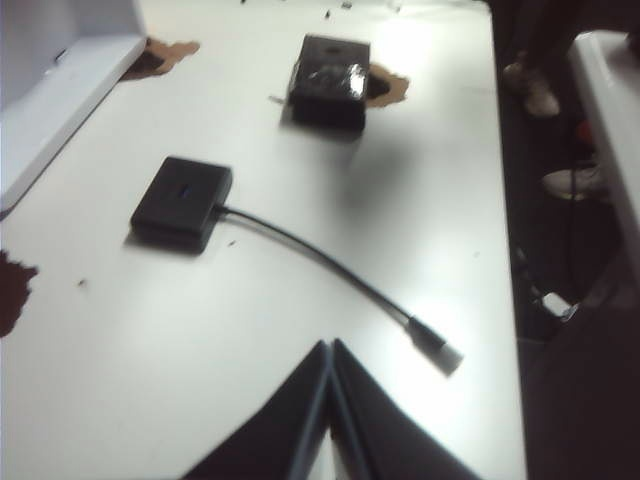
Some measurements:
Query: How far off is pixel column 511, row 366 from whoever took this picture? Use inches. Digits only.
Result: 11.1
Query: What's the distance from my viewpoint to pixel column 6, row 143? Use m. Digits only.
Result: 0.359
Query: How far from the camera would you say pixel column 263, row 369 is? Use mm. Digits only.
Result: 282
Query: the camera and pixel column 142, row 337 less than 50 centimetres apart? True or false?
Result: True
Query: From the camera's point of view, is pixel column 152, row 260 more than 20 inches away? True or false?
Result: False
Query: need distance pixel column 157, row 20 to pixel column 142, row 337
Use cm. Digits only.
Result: 37.1
